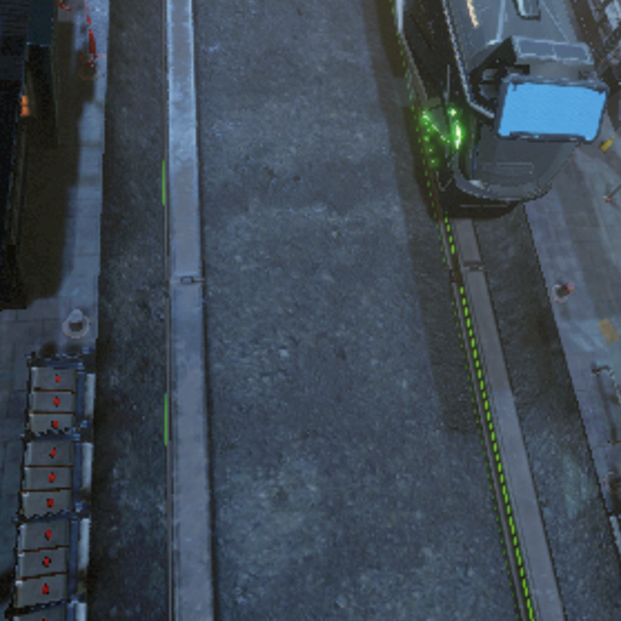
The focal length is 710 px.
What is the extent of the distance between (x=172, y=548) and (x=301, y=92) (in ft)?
36.1

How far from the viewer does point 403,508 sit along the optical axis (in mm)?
15925

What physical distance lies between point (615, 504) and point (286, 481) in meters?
7.07

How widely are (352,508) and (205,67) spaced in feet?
36.5

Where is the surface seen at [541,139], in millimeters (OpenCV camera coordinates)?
(4783, -3516, 13864)

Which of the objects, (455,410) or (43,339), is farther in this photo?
(455,410)

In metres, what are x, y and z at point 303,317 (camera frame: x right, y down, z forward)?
(-0.05, 0.03, 16.79)

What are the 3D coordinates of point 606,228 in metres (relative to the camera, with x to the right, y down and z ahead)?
(8.00, -2.16, 18.21)

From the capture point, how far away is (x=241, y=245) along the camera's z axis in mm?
17026

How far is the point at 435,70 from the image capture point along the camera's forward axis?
15.9 meters

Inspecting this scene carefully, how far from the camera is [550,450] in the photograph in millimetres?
16623

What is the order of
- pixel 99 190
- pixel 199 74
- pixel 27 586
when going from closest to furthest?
pixel 27 586 < pixel 99 190 < pixel 199 74

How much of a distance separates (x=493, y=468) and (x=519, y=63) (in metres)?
8.89

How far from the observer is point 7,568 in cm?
1330

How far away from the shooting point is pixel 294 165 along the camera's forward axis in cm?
1801

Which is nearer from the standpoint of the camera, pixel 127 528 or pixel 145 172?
pixel 127 528

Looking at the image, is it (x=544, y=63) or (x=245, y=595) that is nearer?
(x=544, y=63)

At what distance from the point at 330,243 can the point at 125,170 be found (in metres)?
4.89

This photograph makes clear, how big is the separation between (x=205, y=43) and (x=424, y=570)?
1357cm

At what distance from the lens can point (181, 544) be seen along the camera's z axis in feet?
46.6

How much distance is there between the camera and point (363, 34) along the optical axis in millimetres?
19973

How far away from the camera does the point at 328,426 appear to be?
16.1 meters

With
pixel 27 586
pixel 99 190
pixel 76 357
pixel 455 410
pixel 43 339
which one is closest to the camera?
pixel 27 586
